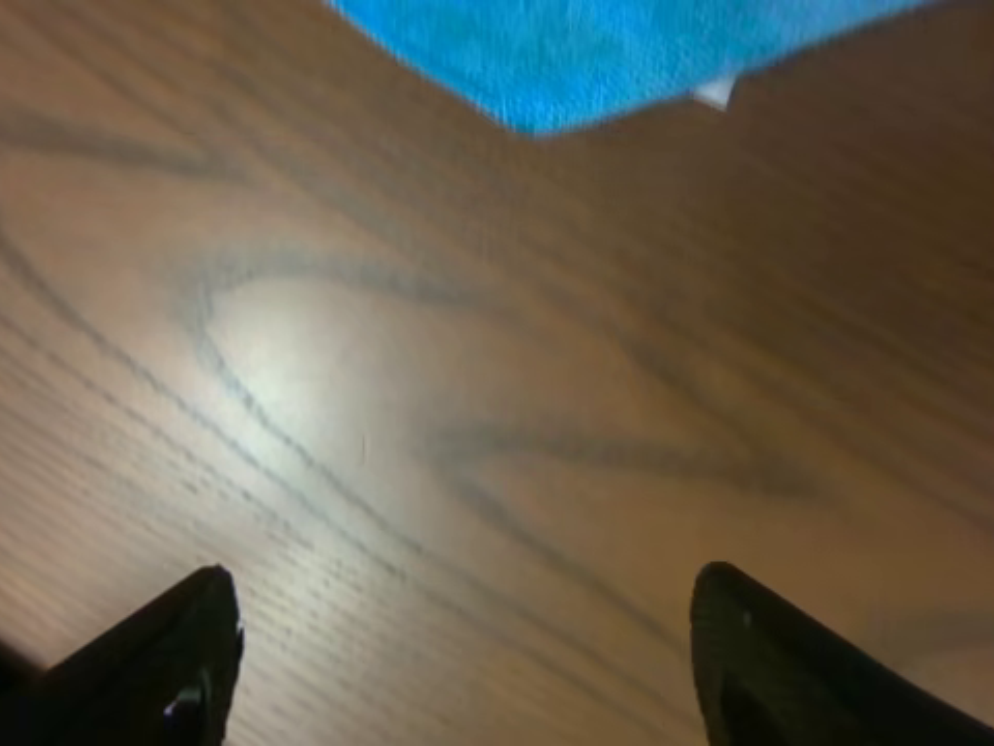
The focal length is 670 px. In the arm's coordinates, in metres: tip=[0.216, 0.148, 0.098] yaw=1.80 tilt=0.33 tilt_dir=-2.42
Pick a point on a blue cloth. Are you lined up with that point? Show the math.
Blue cloth: at (560, 63)
Going straight down, the gripper lands at: (517, 436)
Offset right in the image ≈ 0.010 m
Offset up in the image ≈ 0.105 m
Image right, in the arm's axes = (cos(yaw), sin(yaw)) = (cos(1.80), sin(1.80)) = (-0.227, 0.974)
Image up, in the arm's axes = (-sin(yaw), cos(yaw)) = (-0.974, -0.227)
Move = offset right · image right + offset up · image up = 0.010 · (-0.227, 0.974) + 0.105 · (-0.974, -0.227) = (-0.105, -0.014) m
Goal = tip + move = (0.216, 0.148) + (-0.105, -0.014) = (0.111, 0.134) m
Distance to move = √((-0.105)² + (-0.014)²) = 0.106 m
Lined up (within 0.02 m)? 0.106 ≥ 0.02, so no
